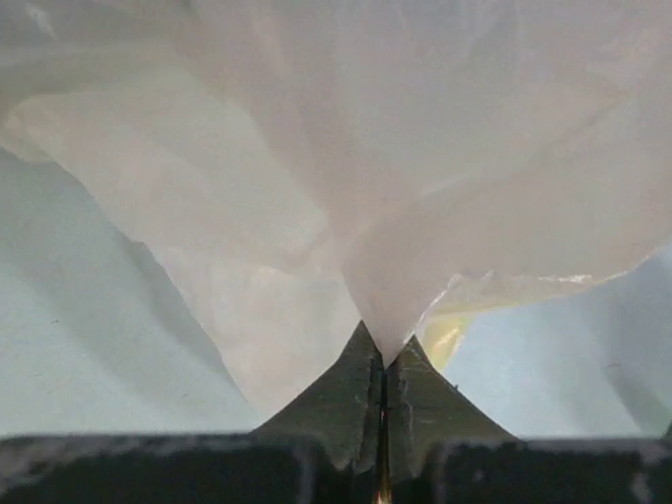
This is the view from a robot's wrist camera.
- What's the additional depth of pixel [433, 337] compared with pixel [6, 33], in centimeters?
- 8.1 centimeters
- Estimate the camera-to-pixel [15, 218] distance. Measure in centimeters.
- 22.9 centimeters
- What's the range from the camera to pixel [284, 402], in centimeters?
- 27.4 centimeters
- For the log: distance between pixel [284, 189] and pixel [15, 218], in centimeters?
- 10.5 centimeters
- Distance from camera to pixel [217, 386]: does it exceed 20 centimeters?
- yes
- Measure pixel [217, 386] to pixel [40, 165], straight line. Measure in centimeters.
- 11.3 centimeters
